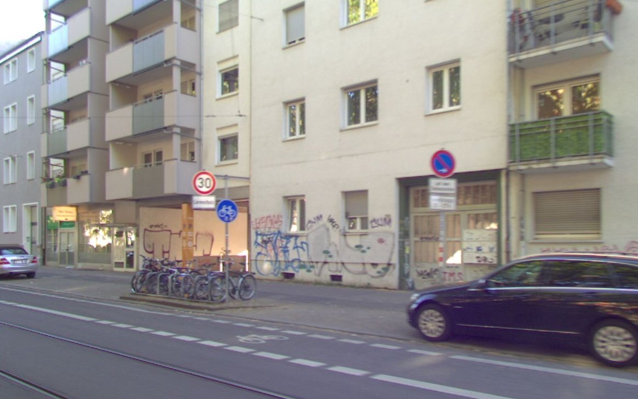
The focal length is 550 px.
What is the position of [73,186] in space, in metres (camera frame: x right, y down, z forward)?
(-12.94, -0.62, 28.82)

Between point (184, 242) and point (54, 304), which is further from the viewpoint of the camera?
point (184, 242)

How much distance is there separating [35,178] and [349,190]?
84.5ft

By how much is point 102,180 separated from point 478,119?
20564mm

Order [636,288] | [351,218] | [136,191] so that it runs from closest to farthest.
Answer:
[636,288]
[351,218]
[136,191]

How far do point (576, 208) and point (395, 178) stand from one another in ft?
17.4

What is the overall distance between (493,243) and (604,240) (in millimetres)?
2940

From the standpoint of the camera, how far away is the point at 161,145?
2634 centimetres

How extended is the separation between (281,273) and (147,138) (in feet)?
34.0

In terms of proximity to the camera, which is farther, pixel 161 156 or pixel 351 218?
pixel 161 156

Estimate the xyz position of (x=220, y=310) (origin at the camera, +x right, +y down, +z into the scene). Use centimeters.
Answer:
(-240, 263, 1314)

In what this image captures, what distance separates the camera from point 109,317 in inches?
467

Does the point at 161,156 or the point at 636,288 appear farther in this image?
the point at 161,156

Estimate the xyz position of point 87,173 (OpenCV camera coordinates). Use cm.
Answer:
(-1185, -130, 2809)

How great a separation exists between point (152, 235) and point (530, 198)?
19.5m

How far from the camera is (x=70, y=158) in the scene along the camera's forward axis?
104 feet

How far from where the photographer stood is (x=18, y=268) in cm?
2335

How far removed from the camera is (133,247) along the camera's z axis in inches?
1167

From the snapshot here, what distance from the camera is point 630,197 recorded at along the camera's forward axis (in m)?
12.8

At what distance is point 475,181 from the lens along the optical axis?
51.3 feet

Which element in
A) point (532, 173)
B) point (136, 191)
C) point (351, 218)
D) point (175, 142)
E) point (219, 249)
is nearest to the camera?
point (532, 173)

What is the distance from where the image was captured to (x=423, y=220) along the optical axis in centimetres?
1702

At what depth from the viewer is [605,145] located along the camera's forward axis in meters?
12.6
